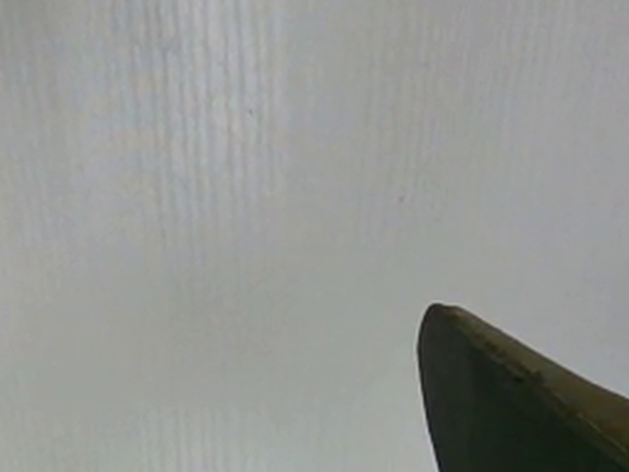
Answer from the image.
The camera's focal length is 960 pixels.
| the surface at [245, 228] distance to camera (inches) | 12 |
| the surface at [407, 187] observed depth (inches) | 13 |
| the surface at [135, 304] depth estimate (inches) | 11 |
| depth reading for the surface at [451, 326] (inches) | 6 |
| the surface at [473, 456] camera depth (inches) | 5 |
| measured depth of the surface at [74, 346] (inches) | 11 |
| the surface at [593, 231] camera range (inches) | 14 |
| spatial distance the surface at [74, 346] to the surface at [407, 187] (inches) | 5 |
